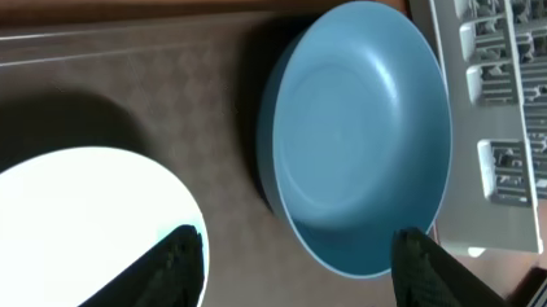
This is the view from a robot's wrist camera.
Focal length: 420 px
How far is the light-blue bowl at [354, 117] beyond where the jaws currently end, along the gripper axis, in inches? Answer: 10.0 inches
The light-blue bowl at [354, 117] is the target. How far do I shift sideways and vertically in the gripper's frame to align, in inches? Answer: Right by 2.0 inches and down by 4.0 inches
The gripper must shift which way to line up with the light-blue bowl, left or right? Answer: Right
